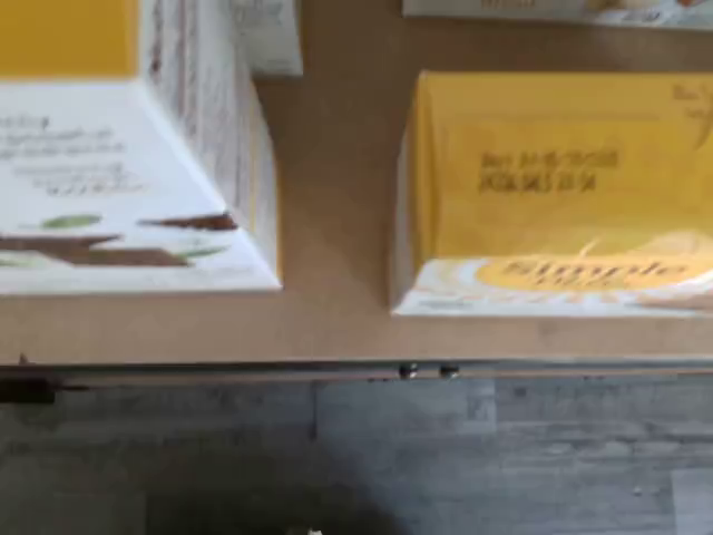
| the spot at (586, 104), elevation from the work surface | 136 millimetres |
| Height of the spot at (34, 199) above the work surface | 150 millimetres |
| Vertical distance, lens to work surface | 283 millimetres |
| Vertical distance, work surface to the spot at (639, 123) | 136 millimetres |
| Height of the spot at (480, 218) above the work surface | 136 millimetres |
